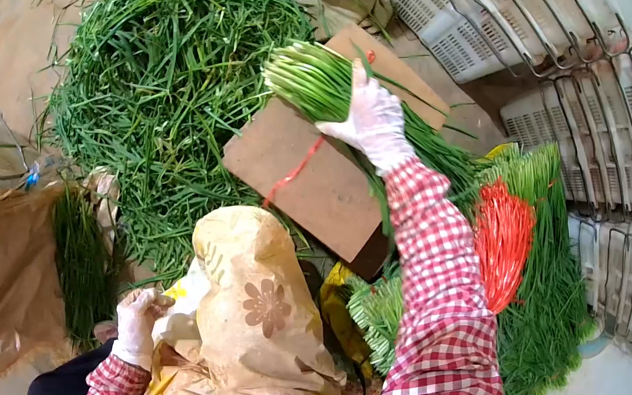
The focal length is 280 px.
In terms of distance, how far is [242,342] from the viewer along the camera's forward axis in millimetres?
244

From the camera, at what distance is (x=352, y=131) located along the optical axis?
14.44 inches

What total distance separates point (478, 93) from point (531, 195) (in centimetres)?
53.3

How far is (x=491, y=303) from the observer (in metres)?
0.505

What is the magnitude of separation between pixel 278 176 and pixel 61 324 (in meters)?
0.827

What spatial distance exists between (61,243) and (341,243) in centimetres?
71.5

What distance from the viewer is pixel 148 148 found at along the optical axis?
0.509m

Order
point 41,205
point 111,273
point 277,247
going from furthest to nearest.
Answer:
point 111,273 > point 41,205 > point 277,247

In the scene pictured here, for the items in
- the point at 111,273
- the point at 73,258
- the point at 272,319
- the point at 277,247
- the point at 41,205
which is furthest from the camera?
the point at 111,273

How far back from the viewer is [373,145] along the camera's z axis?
0.350m

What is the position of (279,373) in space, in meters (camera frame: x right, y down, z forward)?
(-0.038, 0.202, 0.269)

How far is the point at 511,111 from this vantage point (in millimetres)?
818

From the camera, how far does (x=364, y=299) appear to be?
1.890ft

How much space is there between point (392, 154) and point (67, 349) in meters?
1.034

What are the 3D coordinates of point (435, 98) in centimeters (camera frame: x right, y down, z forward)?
(23.9, -19.5, 48.5)

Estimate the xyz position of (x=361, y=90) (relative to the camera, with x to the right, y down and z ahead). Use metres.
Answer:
(0.065, -0.147, 0.358)

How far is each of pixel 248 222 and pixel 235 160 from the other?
0.150 metres

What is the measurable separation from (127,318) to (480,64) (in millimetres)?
1041

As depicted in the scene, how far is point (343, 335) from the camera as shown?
713 millimetres

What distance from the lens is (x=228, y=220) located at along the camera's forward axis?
304mm

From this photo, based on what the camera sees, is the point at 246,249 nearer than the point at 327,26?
Yes

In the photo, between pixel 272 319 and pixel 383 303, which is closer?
pixel 272 319
